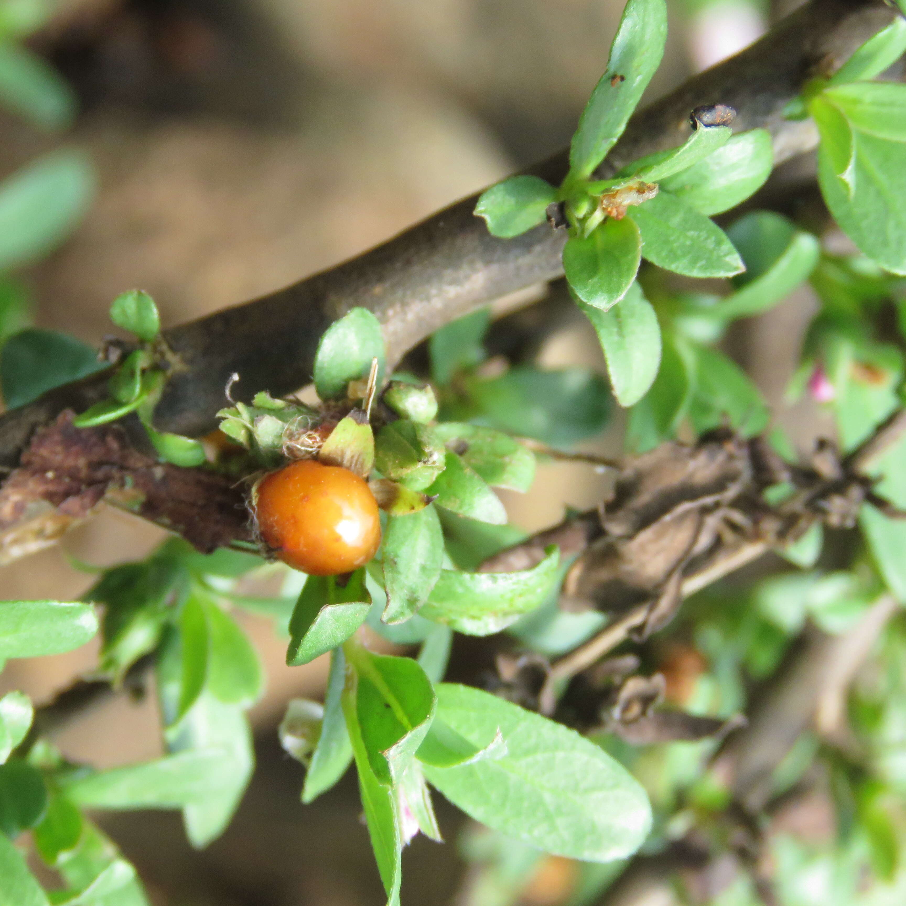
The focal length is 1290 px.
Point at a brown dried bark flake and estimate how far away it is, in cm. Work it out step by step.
Location: (118, 485)
Edges: (20, 465), (247, 511)
Apparent size = √((247 − 20)² + (511 − 465)²) = 232 px
Actual size ≈ 1.5 cm
Distance = focal length × actual size / apparent size = 1290 × 1.5 / 232 = 8.3 cm
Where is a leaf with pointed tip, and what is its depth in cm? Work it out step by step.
Location: (540, 779)
Edges: (436, 712), (642, 842)
Apparent size = √((642 − 436)² + (842 − 712)²) = 244 px
Actual size ≈ 1.5 cm
Distance = focal length × actual size / apparent size = 1290 × 1.5 / 244 = 7.9 cm
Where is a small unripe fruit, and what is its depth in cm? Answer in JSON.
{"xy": [318, 517], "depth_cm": 7.4}
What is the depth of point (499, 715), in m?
0.082
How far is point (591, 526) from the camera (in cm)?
9.3
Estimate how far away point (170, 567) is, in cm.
10.0
